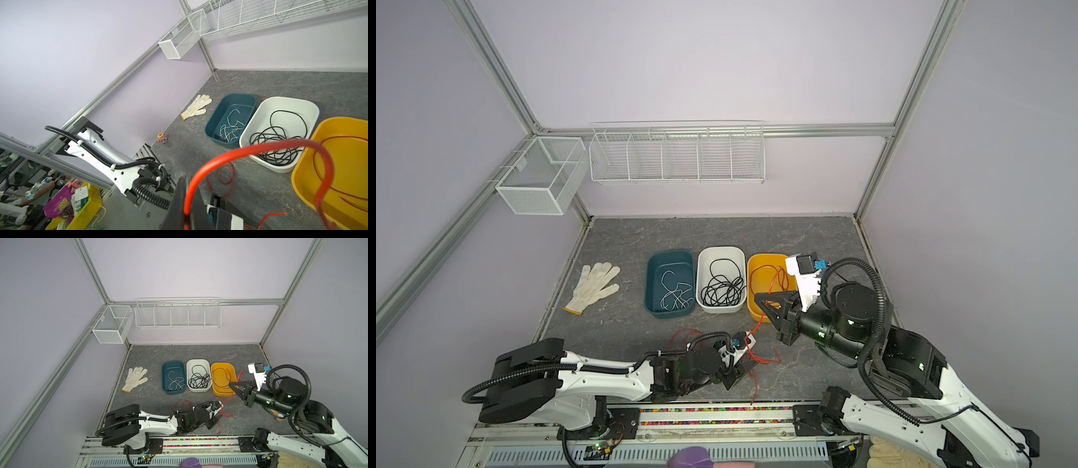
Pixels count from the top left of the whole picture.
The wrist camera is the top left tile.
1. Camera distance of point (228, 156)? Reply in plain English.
The distance between the lens and point (228, 156) is 0.059 meters.
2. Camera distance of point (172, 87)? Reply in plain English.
The distance between the lens and point (172, 87) is 0.870 meters.
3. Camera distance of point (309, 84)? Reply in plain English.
The distance between the lens and point (309, 84) is 0.518 meters.
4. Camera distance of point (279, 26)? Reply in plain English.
The distance between the lens and point (279, 26) is 0.557 meters.
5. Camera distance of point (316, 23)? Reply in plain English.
The distance between the lens and point (316, 23) is 0.473 meters.
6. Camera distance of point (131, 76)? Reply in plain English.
The distance between the lens and point (131, 76) is 0.710 meters.
